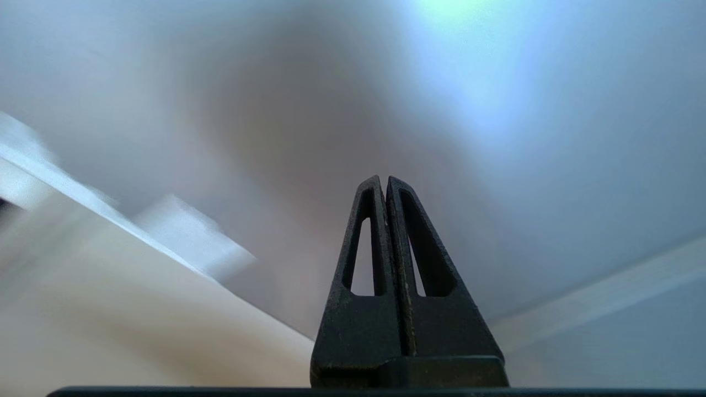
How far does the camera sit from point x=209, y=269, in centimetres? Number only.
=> 35.6
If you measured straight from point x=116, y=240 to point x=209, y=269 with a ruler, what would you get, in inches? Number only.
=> 3.4
